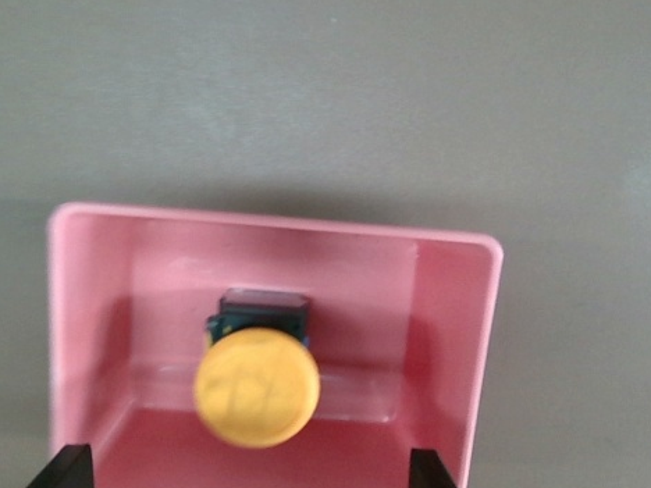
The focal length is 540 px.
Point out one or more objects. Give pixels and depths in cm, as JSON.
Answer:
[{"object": "button", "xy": [256, 389], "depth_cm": 16.5}]

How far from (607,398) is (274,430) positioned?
18.6 centimetres

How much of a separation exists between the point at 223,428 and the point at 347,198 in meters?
0.117

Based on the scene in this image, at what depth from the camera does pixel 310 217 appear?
0.242 meters

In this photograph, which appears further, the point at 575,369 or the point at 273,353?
the point at 575,369

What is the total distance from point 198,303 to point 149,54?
0.109 metres

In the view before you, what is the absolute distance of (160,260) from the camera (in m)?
0.234

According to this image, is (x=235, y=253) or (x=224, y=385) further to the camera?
(x=235, y=253)

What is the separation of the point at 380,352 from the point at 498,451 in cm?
8.1

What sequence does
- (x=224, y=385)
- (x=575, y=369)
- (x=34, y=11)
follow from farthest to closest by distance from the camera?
(x=575, y=369) > (x=34, y=11) > (x=224, y=385)

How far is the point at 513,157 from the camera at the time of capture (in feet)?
0.813

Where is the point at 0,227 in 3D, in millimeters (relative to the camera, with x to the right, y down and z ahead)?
(-143, -7, 228)

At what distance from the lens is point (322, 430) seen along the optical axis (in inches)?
9.70

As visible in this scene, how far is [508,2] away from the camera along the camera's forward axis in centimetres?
23.8

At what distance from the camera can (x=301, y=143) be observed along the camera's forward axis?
0.777 feet

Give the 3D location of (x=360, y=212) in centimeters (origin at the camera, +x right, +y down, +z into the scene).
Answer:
(1.5, -1.4, 24.4)

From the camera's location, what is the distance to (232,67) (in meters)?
0.230

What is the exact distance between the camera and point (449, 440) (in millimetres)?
204
